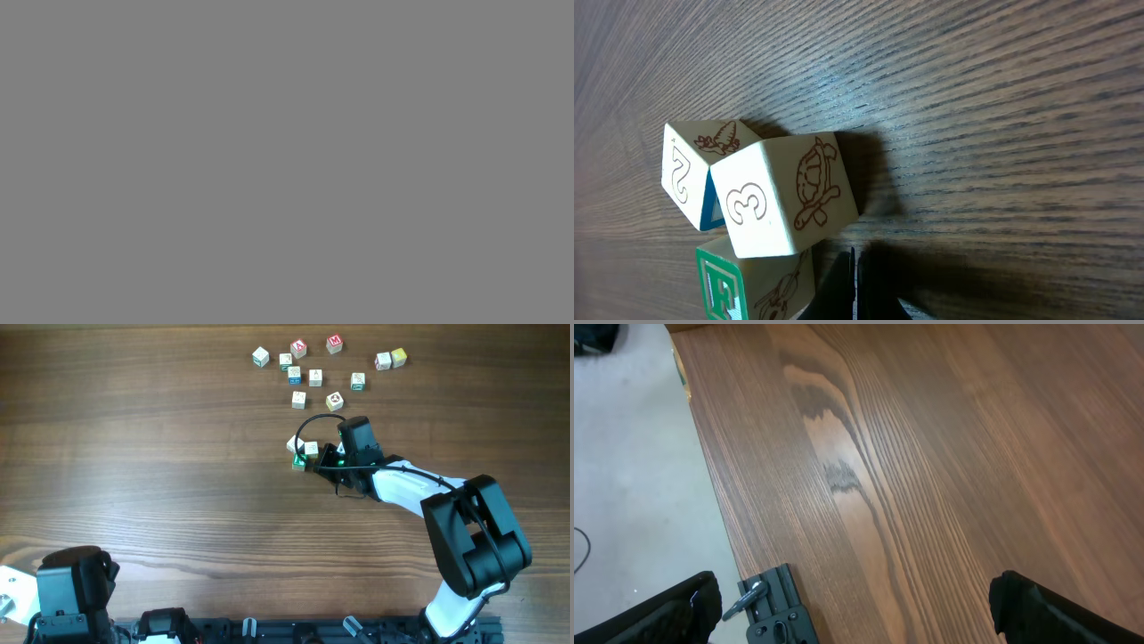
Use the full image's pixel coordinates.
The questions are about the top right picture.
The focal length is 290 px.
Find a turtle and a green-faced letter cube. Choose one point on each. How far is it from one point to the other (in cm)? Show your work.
Turtle: at (814, 181), depth ≈ 8.1 cm
Green-faced letter cube: at (743, 286), depth ≈ 8.8 cm
Gap across the image ≈ 4.0 cm
Depth gap = 8.8 − 8.1 = 0.7 cm
Straight-line distance = √(gap across the image² + depth gap²) = √(4.0² + 0.7²) = 4.1 cm
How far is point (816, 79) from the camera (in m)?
0.10
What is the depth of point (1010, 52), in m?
0.06
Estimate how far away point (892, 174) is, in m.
0.09
